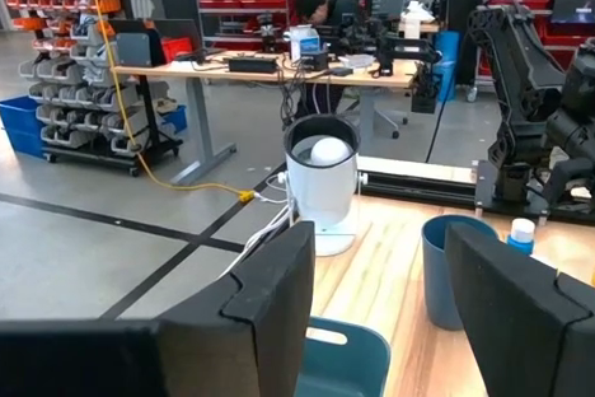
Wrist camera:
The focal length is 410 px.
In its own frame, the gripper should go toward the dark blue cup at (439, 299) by 10 cm right and 25 cm down.
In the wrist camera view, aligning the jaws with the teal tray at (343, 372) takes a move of 1 cm left and 28 cm down.
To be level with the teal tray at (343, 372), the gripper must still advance 23 cm.
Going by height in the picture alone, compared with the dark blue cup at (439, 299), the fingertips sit higher.
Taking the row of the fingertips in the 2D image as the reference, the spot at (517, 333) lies below it.
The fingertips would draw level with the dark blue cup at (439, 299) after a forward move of 30 cm.
